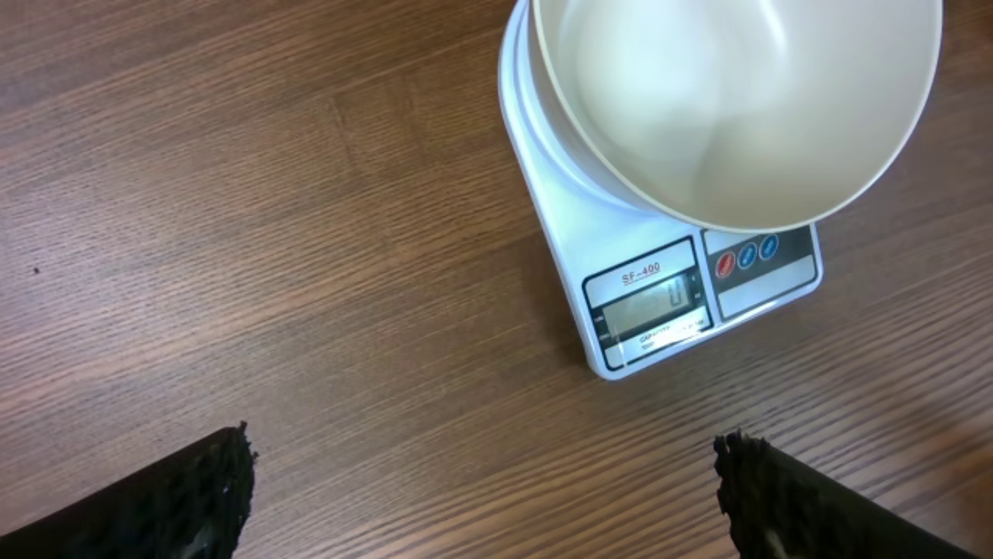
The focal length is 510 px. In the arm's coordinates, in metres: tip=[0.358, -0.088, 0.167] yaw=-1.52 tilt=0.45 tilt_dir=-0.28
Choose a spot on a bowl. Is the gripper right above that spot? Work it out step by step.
Bowl: at (730, 109)
Where the gripper would land: (444, 332)
Error right in the image ≈ 0.141 m
Error up in the image ≈ 0.116 m
Image right, in the arm's axes = (cos(yaw), sin(yaw)) = (cos(-1.52), sin(-1.52)) = (0.051, -0.999)
Image up, in the arm's axes = (-sin(yaw), cos(yaw)) = (0.999, 0.051)
Move = error right · image right + error up · image up = 0.141 · (0.051, -0.999) + 0.116 · (0.999, 0.051) = (0.123, -0.135) m
Goal = tip + move = (0.358, -0.088) + (0.123, -0.135) = (0.481, -0.223) m
Distance to move = √(0.123² + (-0.135)²) = 0.183 m
Lined up (within 0.02 m)? 0.183 ≥ 0.02, so no
